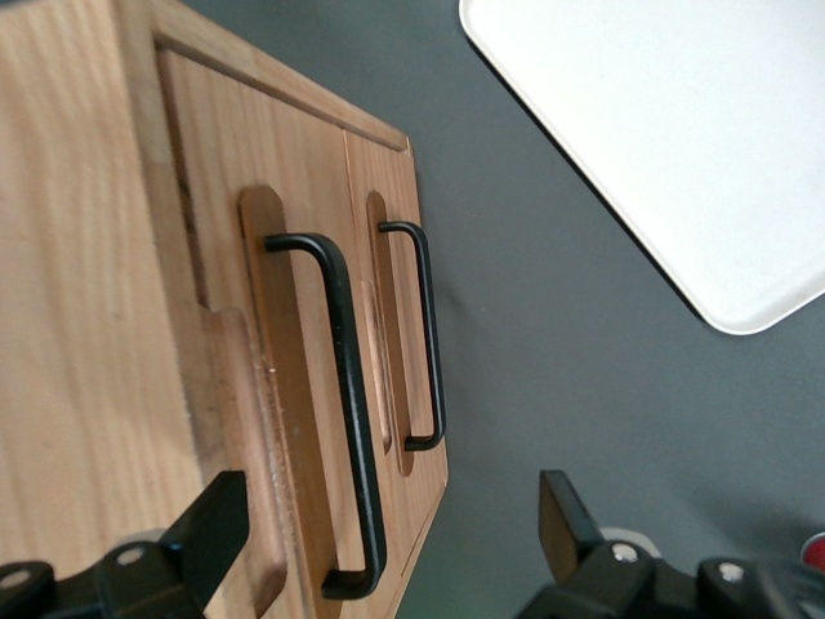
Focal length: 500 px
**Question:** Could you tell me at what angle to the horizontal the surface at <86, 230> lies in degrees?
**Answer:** 4 degrees.

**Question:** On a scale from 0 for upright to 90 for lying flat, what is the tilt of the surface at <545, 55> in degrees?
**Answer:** 88 degrees.

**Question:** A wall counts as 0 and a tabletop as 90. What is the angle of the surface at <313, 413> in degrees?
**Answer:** 4 degrees.

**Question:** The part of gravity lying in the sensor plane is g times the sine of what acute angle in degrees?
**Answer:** 20 degrees.

